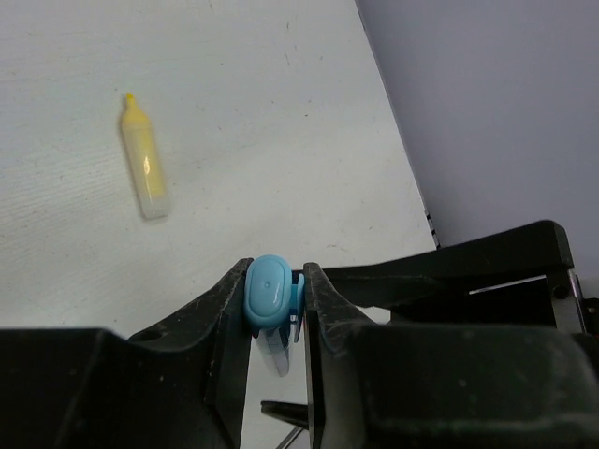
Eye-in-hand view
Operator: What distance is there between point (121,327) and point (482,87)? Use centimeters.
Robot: Close to 55.3 cm.
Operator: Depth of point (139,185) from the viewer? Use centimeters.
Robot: The camera is 29.7 cm from point (139,185).
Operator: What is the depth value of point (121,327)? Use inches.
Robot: Roughly 11.2 in from the viewpoint.
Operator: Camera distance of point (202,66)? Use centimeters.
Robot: It's 35.6 cm away.
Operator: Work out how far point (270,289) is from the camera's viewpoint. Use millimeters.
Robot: 120 mm.
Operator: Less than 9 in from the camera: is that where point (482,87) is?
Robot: no
